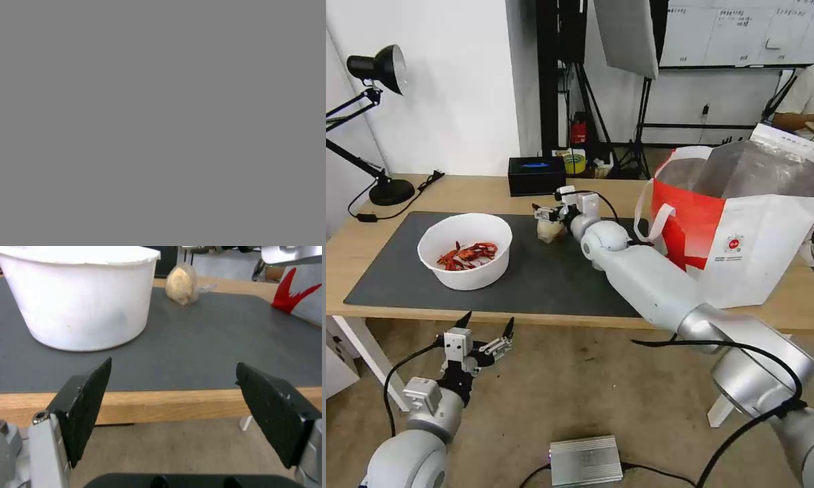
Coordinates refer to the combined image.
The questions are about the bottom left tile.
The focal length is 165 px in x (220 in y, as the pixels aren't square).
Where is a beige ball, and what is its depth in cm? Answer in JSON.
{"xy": [181, 285], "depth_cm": 41.0}
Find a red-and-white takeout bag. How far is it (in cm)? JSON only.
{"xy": [299, 296], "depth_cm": 40.8}
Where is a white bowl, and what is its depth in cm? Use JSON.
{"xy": [80, 296], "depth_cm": 18.2}
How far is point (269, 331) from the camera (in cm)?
34.8
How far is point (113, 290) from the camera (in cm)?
19.4
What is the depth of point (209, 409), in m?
0.198
